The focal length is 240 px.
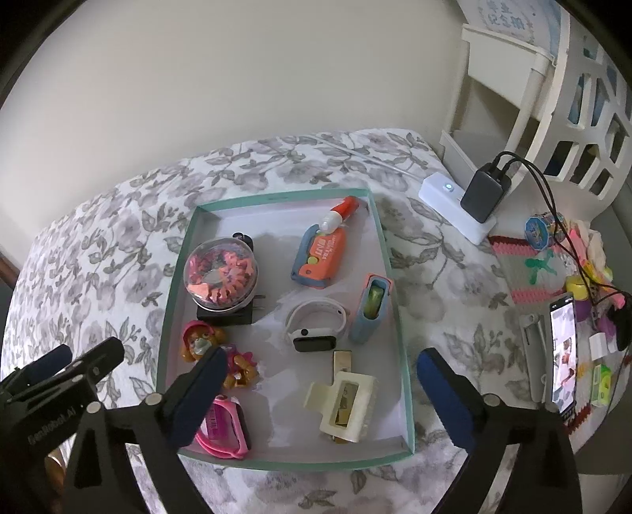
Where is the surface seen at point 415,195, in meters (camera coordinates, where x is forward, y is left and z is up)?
(0.320, -0.138, 0.120)

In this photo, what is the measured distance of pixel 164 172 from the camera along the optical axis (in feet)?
1.282

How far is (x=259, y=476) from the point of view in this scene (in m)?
0.164

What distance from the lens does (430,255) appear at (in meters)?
0.270

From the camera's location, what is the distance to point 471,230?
269 millimetres

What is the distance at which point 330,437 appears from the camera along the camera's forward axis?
0.596 ft

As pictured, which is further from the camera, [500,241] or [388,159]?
[388,159]

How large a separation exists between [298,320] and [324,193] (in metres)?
0.160

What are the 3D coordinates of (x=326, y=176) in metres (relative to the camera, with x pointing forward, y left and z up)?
(0.340, -0.008, 0.152)

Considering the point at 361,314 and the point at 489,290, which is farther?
the point at 489,290

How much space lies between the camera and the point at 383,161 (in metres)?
0.353

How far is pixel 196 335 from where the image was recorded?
198mm

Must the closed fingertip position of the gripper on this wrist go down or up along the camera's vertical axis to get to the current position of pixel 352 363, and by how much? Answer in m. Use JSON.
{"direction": "down", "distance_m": 0.042}

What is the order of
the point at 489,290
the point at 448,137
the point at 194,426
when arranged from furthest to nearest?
the point at 448,137, the point at 489,290, the point at 194,426

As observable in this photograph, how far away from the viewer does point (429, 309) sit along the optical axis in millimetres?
238

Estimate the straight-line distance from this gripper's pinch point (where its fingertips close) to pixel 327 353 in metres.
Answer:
0.096

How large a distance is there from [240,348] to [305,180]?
0.250m

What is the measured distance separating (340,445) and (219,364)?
15.1 centimetres

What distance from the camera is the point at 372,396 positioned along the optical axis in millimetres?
155

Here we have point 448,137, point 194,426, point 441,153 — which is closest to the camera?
point 194,426

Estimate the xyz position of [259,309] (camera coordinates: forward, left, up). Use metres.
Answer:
(0.243, 0.063, -0.032)

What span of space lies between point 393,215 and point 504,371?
236 millimetres

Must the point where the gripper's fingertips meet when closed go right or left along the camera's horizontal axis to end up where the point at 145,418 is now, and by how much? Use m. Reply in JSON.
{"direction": "left", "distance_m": 0.056}

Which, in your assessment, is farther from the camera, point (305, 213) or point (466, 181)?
point (466, 181)

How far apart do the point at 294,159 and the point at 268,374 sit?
12.81 inches

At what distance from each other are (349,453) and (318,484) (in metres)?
0.042

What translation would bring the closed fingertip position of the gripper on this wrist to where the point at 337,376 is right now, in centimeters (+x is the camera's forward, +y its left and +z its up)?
(4.9, -1.2, -4.0)
